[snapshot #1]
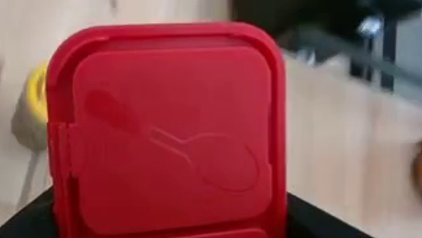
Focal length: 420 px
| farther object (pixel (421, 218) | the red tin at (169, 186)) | pixel (421, 218) |
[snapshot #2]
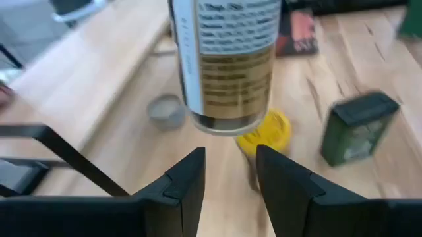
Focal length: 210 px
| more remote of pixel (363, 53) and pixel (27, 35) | pixel (27, 35) |
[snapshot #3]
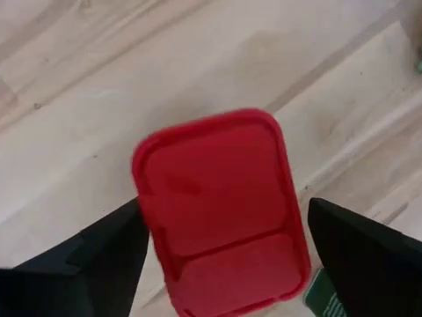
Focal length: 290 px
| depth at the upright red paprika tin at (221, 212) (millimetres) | 81 |
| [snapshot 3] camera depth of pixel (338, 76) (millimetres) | 172 |
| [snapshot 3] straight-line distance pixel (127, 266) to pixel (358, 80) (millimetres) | 165 |
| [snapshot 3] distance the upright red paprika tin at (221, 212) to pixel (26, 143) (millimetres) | 127 |
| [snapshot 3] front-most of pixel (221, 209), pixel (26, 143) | pixel (221, 209) |
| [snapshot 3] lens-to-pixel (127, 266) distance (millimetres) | 81 |
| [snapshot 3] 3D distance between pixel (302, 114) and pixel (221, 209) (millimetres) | 112 |
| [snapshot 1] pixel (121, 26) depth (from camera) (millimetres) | 78 |
